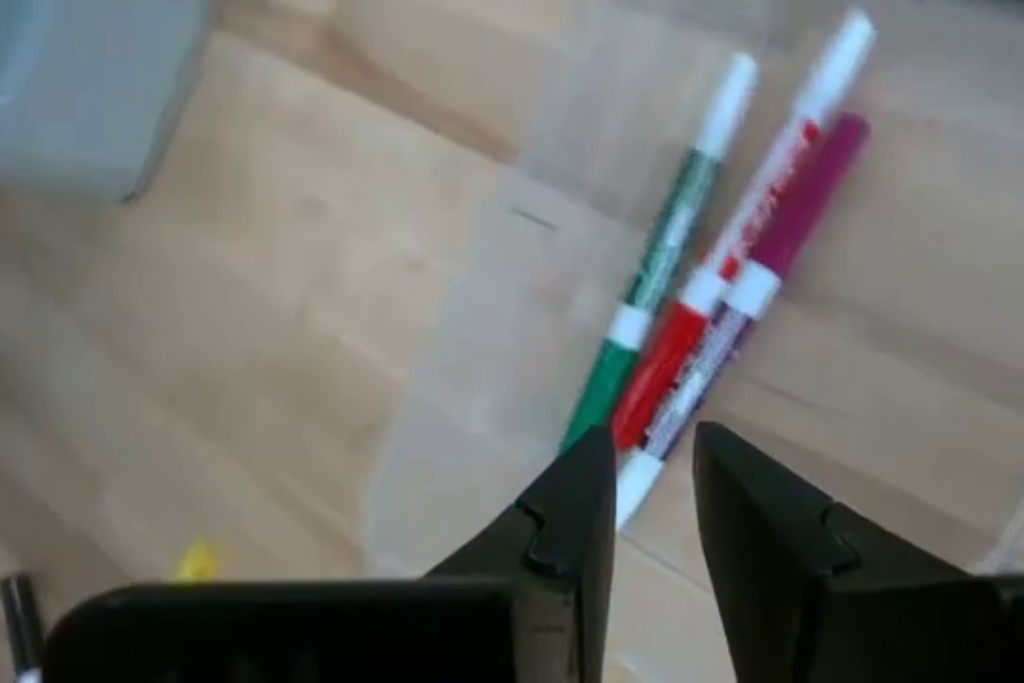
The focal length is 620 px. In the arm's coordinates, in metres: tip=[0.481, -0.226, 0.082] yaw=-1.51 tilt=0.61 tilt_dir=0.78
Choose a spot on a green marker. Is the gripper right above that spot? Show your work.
Green marker: at (645, 302)
Going straight down, the gripper lands at: (749, 426)
Error right in the image: about -0.025 m
Error up in the image: about 0.036 m
Image right, in the arm's axes = (cos(yaw), sin(yaw)) = (cos(-1.51), sin(-1.51)) = (0.061, -0.998)
Image up, in the arm's axes = (-sin(yaw), cos(yaw)) = (0.998, 0.061)
Move = error right * image right + error up * image up = -0.025 * (0.061, -0.998) + 0.036 * (0.998, 0.061) = (0.034, 0.027) m
Target = tip + move = (0.481, -0.226) + (0.034, 0.027) = (0.515, -0.199) m
Length of the move = sqrt(0.034^2 + 0.027^2) = 0.043 m
Lined up (within 0.02 m)? 0.043 >= 0.02, so no
